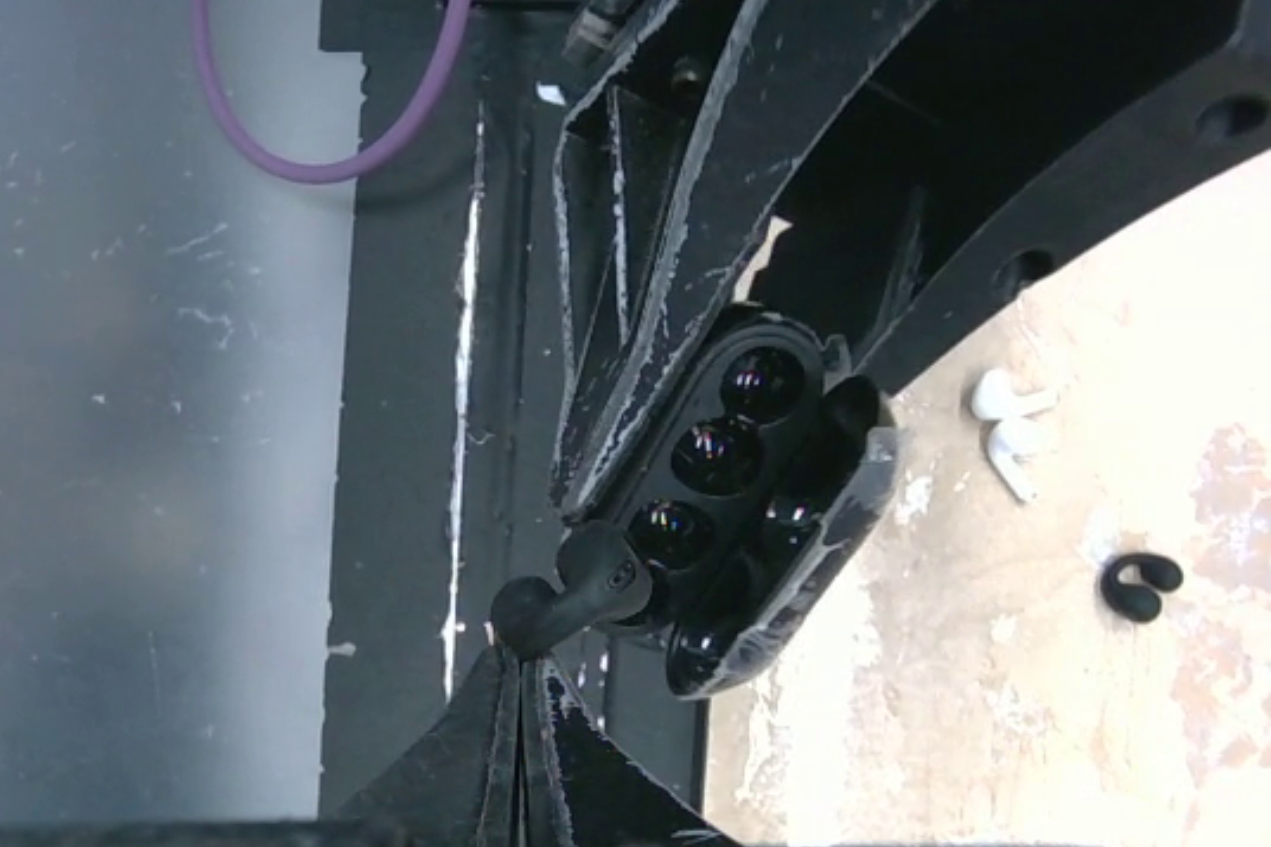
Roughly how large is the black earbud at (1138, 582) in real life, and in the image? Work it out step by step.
True size ≈ 2.5 cm
Opposite edges: (1117, 611), (1158, 555)
Apparent size = √((1158 − 1117)² + (611 − 555)²) = 69 px
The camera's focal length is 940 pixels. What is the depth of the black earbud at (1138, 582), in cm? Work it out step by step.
Distance from the camera = focal length × true size ÷ apparent size = 940 × 2.5 ÷ 69 = 34.1 cm
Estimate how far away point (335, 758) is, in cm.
36.8
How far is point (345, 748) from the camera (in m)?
0.368
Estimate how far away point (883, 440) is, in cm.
14.5
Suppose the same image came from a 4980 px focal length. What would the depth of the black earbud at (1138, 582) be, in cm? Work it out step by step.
Distance from the camera = focal length × true size ÷ apparent size = 4980 × 2.5 ÷ 69 = 180.4 cm
